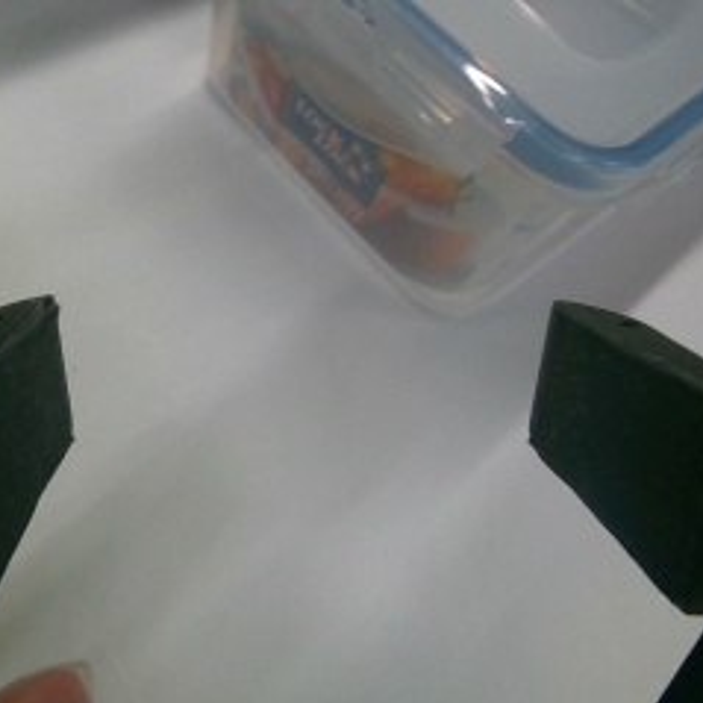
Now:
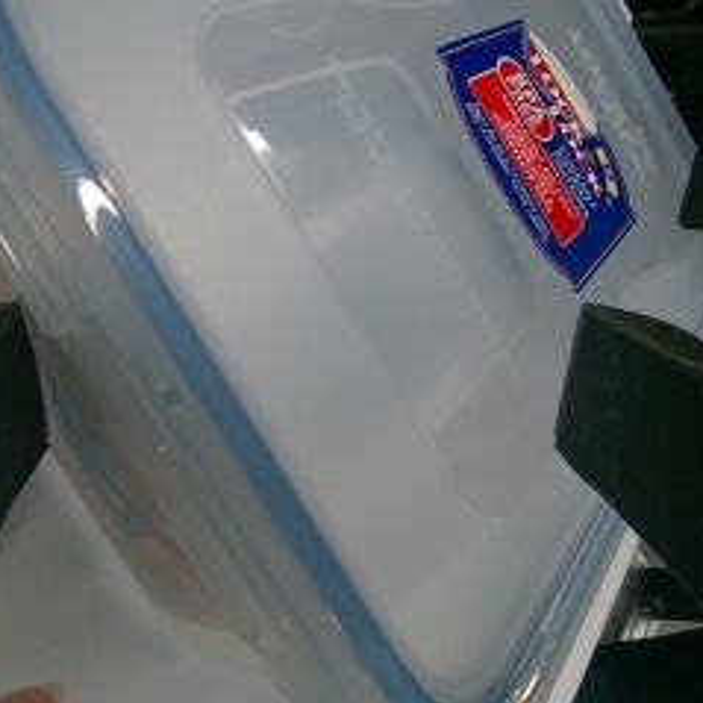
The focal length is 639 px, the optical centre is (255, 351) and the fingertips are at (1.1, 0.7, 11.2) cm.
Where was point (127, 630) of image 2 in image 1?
[380, 301]
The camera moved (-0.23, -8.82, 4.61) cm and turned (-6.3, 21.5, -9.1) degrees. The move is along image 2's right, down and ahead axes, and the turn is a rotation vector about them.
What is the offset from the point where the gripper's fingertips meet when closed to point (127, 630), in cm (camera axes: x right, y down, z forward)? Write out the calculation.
Match in image 1: (380, 301)
Lens distortion: small
Without the rotation = (380, 301) rotated by (6.3, -21.5, 9.1) degrees = (150, 231)
Shift in y = 231 - 630 = -399 px
Pixels from centre = 231 - 351 = -120 px
Depth = (focal length * move down - pixels from centre * move ahead) / shift = (639 * (-8.82) - (-120) * 4.61) / (-399) = (-5635.98 - (-553.2)) / (-399) = -5082.78 / (-399) = 12.7 cm
Right of the camera = (x - centre x) * depth / focal length = (127 - 255) * 12.7 / 639 = -2.5 cm
Down from the camera = (y - centre y) * depth / focal length = (630 - 351) * 12.7 / 639 = 5.5 cm
From the fingertips = (right, down, depth) - fingertips = (-2.5, 5.5, 12.7) - (1.1, 0.7, 11.2) = (-3.6, 4.8, 1.5) cm
Would the fingertips close on that exact spot? no
